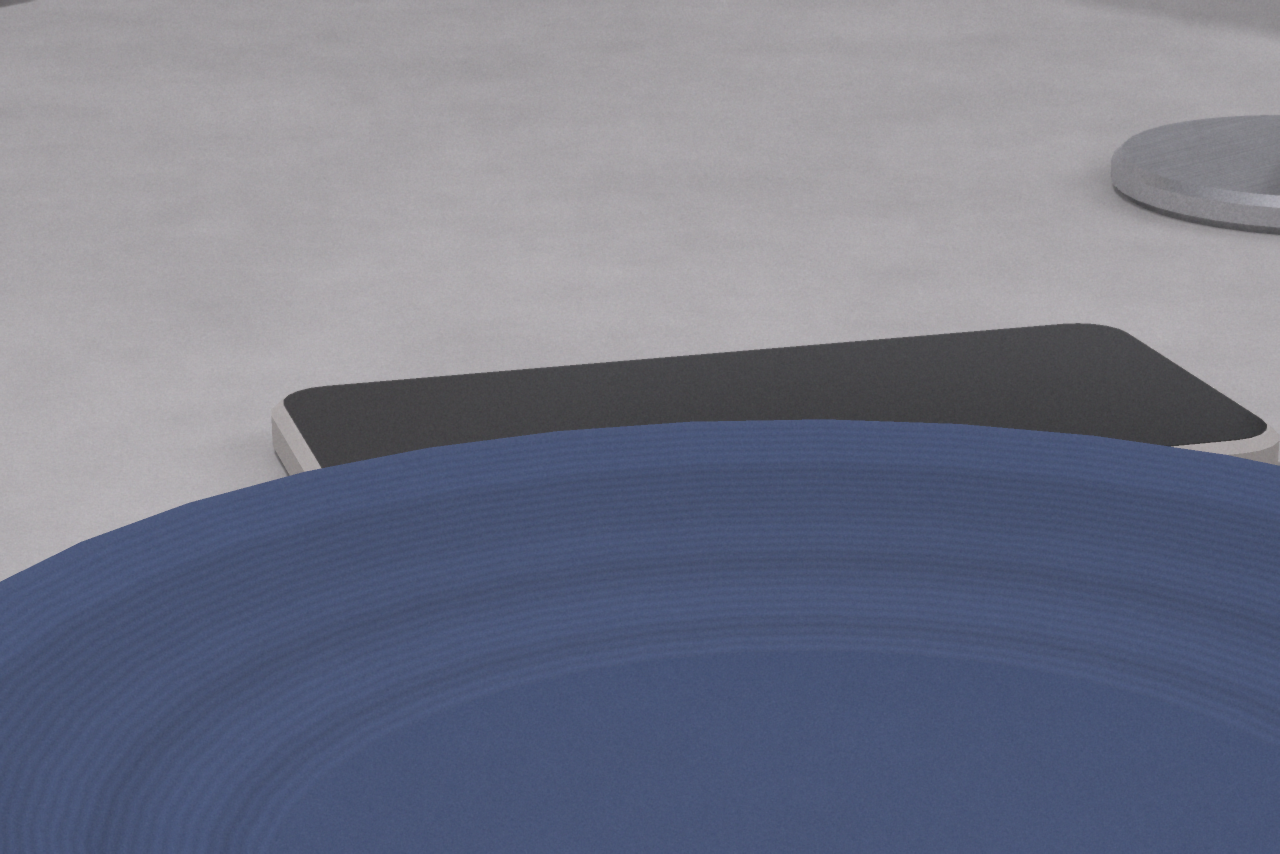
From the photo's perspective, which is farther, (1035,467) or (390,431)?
(390,431)

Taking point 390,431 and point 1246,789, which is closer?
point 1246,789

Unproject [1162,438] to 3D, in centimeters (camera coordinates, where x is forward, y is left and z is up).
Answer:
(50.0, -8.0, -0.2)

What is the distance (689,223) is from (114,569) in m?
0.269

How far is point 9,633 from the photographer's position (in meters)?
0.393

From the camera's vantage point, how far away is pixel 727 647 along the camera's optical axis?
0.428 m

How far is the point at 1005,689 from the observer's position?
1.360 feet

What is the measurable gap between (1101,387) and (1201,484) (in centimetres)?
8.2

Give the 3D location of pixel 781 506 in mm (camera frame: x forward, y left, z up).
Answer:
(451, -20, -11)

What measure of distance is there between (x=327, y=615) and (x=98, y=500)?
9.2 cm

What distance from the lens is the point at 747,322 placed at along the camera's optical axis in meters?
0.594

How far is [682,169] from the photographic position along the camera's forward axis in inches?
28.02

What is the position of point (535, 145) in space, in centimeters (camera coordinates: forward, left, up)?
(73.5, 2.3, 6.3)

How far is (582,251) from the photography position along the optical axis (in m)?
0.644

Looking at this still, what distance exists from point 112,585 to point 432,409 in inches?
4.45

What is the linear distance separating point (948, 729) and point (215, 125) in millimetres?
395

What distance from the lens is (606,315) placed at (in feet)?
1.965

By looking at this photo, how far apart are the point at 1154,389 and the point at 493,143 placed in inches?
9.81

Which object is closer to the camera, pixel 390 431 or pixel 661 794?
pixel 661 794

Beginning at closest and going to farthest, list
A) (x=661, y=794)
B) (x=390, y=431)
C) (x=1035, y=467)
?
(x=661, y=794) < (x=1035, y=467) < (x=390, y=431)

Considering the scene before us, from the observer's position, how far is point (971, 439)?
46.0 centimetres

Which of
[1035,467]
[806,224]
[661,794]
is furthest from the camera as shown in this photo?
[806,224]

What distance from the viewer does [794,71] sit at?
0.814 m
